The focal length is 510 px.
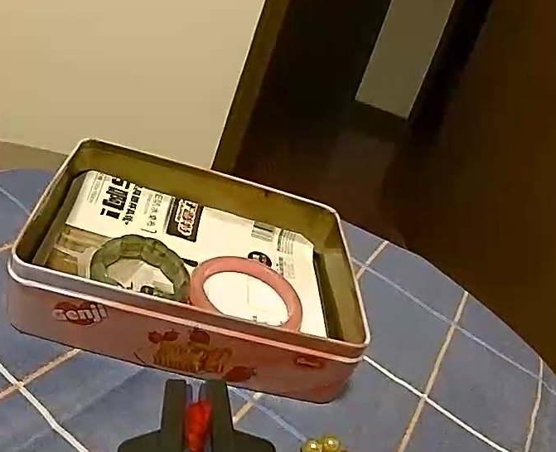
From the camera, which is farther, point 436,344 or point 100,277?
point 436,344

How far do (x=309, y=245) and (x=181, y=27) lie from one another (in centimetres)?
109.7

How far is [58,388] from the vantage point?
229 millimetres

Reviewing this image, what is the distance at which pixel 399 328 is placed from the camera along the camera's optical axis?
1.232ft

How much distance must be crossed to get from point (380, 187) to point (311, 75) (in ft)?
3.445

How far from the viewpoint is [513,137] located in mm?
1461

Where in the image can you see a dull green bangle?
(138, 264)

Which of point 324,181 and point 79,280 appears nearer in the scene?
point 79,280

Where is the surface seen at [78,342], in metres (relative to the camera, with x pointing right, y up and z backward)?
(-0.106, -0.062, -0.252)

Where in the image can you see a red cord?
(198,421)

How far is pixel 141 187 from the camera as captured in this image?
0.377m

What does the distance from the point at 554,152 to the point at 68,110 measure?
1391 mm

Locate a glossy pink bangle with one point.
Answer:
(248,290)

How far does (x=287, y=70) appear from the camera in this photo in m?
3.054

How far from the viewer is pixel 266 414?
0.877 ft

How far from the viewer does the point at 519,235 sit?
4.475 feet

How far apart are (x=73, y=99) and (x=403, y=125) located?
2592 mm

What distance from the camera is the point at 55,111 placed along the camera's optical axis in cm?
135.8

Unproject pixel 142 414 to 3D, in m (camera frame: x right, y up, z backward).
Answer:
(-0.066, -0.094, -0.237)

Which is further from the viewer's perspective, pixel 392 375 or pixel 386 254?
pixel 386 254

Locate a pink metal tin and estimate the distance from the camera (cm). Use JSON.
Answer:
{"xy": [184, 347], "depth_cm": 25.8}
